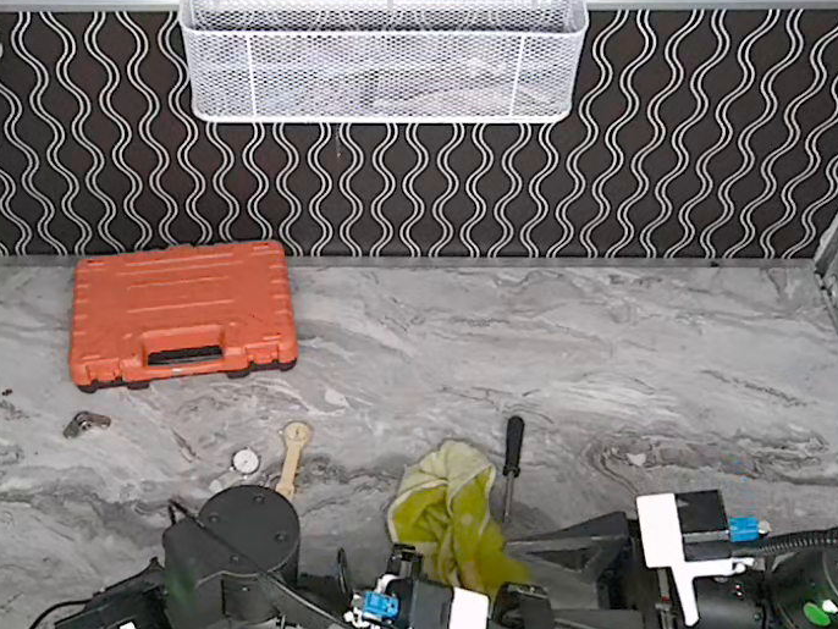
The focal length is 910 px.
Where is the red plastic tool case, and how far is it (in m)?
(224, 310), 1.117 m
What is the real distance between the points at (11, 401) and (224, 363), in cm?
26.3
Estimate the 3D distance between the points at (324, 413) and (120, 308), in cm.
28.3
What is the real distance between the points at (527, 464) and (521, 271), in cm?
30.9
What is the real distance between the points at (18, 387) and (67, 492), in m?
0.170
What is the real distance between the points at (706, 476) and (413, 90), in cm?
53.6
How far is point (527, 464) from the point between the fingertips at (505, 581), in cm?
47.4
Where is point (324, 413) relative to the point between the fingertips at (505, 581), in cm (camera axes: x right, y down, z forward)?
-12.9, -7.6, 50.9
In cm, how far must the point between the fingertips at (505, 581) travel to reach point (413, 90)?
53.4
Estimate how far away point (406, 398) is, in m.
1.097
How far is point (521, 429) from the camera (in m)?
1.055
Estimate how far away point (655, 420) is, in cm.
107.4
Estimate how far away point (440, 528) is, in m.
0.956
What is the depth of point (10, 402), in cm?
109.4
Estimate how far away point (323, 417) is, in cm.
108.3
